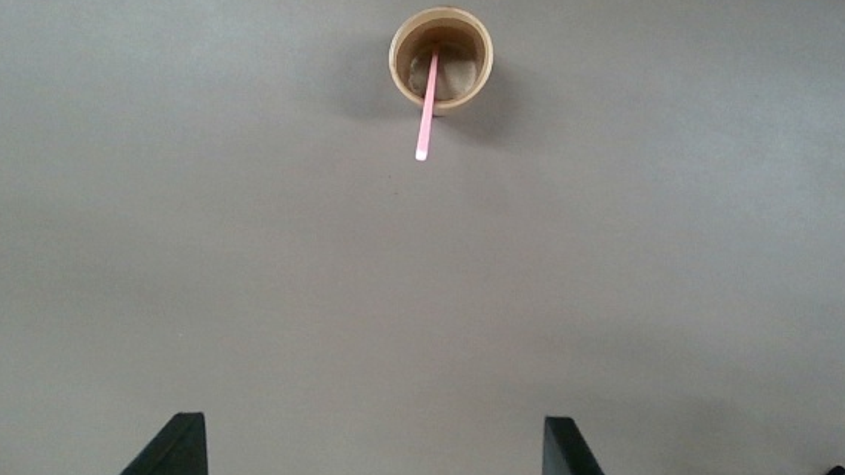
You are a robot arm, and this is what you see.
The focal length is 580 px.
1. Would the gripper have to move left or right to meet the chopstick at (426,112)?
right
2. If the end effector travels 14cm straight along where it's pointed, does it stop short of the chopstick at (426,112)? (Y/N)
Y
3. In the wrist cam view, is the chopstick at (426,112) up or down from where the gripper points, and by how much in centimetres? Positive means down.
-11.0
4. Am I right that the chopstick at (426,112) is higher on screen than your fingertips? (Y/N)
Y
